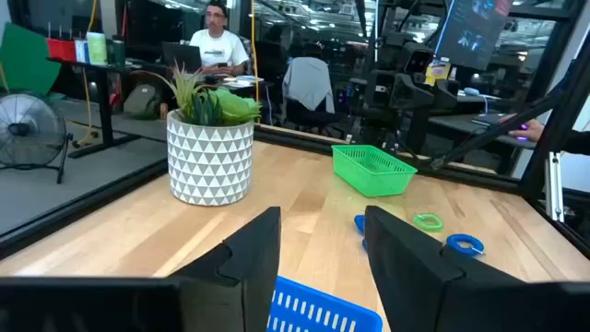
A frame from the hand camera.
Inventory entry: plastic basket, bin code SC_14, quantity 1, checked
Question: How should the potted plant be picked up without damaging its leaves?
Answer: Grip the pot, keeping it upright

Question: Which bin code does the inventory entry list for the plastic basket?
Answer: SC_14

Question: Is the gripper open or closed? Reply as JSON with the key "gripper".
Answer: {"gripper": "open"}

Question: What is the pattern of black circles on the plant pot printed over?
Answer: They're triangles, not circles, on a grey and white pot

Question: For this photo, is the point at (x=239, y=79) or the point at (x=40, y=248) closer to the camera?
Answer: The point at (x=40, y=248)

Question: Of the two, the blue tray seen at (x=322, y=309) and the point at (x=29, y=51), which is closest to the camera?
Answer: The blue tray seen at (x=322, y=309)

